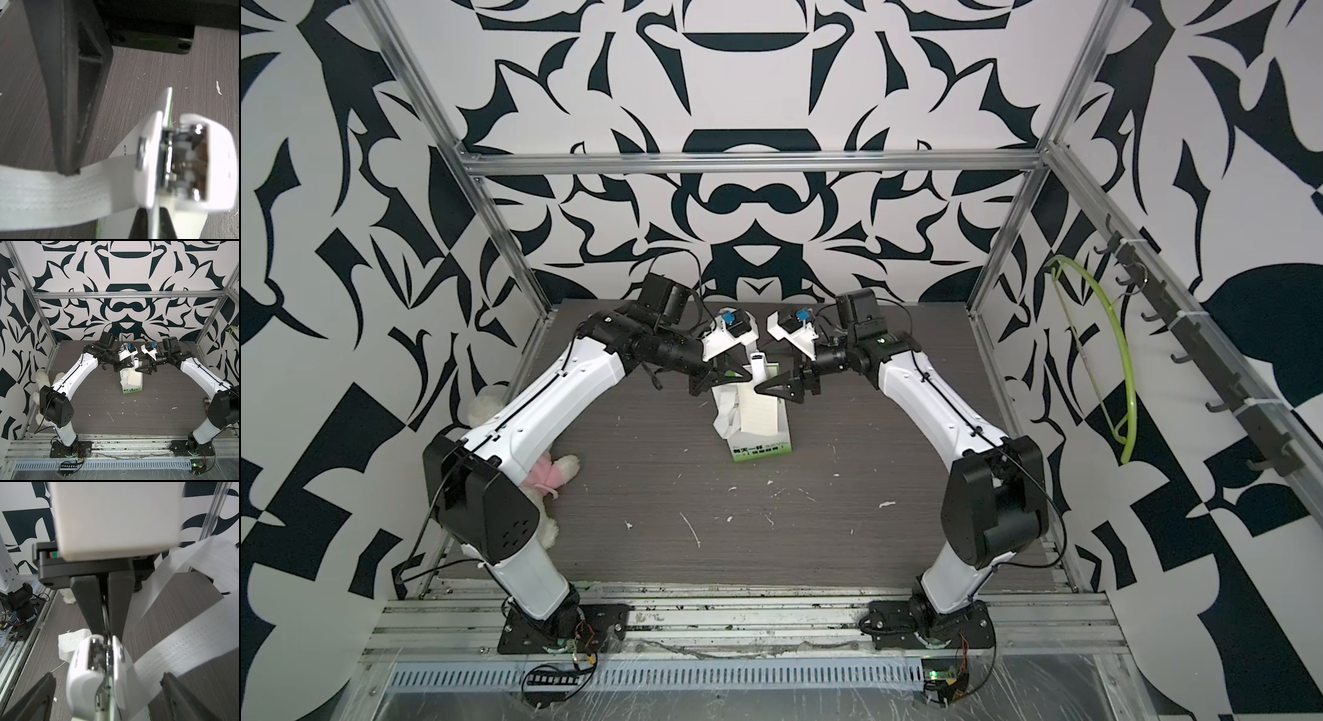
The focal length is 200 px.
**Find the depth of the surface at (131, 40). (Unit: centimetres)**
11.1

**How far off is the surface at (47, 44) from whoever took this picture? (Unit: centimetres)**
7.1

**Would you say the surface at (214, 238) is behind the surface at (69, 26), depth-wise, from the camera's view?**
Yes.

**Say the depth of the surface at (20, 133). (Unit: centimetres)**
40.5

**i need the depth for the surface at (68, 63)
(Unit: centimetres)**
7.2

